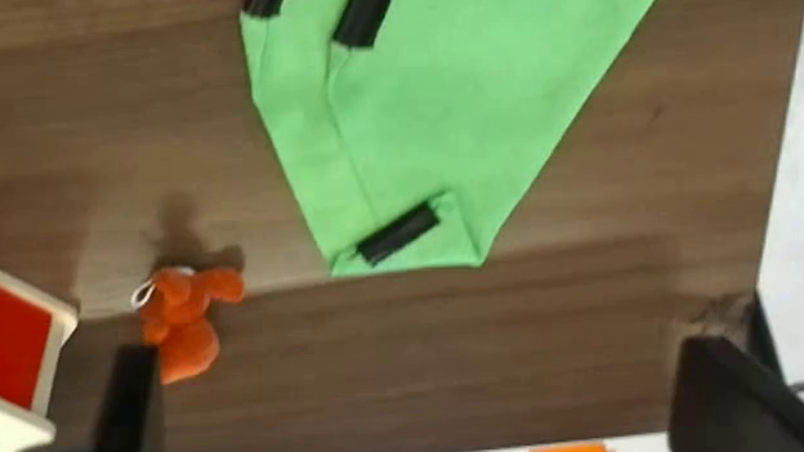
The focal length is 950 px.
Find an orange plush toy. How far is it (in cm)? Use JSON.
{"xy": [174, 299], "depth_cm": 52.0}
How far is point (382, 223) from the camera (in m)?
0.525
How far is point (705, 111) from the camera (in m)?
0.488
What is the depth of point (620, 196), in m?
0.520
